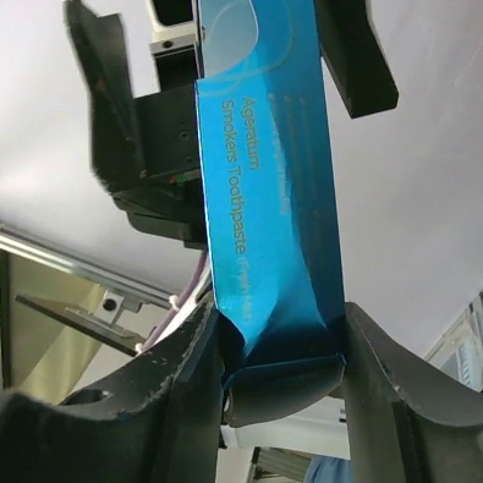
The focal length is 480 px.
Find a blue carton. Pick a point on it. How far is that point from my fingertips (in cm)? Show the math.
Where the fingertips would meet: at (286, 307), depth ≈ 14.9 cm
Blue carton: at (261, 93), depth ≈ 13.4 cm
Forward = object depth - fingertip depth = 13.4 - 14.9 = -1.5 cm
Right of the fingertips ≈ -0.7 cm
Down from the fingertips ≈ -6.2 cm
Straight-line distance = sqrt(forward^2 + right^2 + down^2) = sqrt((-1.5)^2 + (-0.7)^2 + (-6.2)^2) = 6.4 cm
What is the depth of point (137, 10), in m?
0.596
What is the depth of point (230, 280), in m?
0.130
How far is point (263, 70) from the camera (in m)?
0.135
